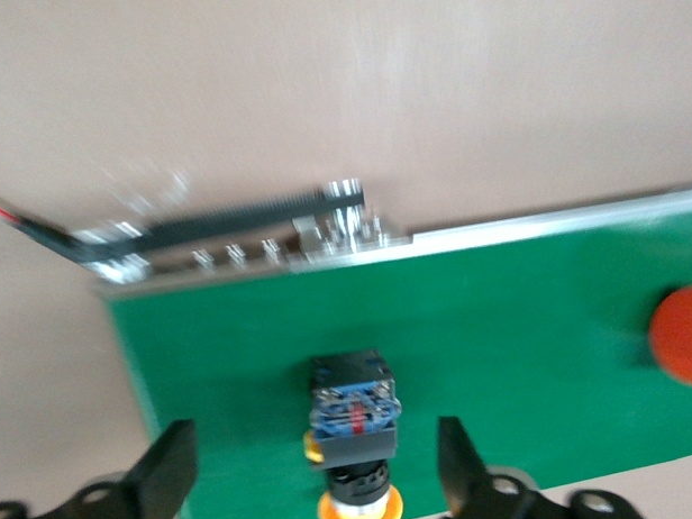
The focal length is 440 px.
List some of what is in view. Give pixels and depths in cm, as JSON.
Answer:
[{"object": "yellow-capped button", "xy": [354, 429], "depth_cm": 18.3}]

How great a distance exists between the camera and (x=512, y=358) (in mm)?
214

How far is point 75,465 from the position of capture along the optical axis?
274mm

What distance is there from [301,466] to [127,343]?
0.10 meters

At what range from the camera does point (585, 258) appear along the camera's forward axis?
20.4 centimetres

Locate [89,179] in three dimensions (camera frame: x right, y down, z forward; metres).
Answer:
(-0.135, -0.042, 0.228)

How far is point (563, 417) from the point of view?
0.23 meters

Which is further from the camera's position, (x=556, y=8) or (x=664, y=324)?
(x=556, y=8)

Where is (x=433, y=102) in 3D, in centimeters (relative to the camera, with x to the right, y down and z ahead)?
(4.8, -8.7, 24.2)

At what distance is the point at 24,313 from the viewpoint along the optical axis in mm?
243

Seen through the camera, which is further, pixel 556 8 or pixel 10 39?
pixel 556 8

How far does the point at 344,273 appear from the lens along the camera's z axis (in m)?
0.19

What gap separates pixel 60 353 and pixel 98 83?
0.15 meters

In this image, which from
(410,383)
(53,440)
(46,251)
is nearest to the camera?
(410,383)

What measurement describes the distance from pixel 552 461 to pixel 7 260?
1.035 ft

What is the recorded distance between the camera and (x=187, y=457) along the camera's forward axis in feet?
0.47

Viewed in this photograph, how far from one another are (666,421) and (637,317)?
0.231 ft

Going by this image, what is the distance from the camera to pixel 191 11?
8.37 inches
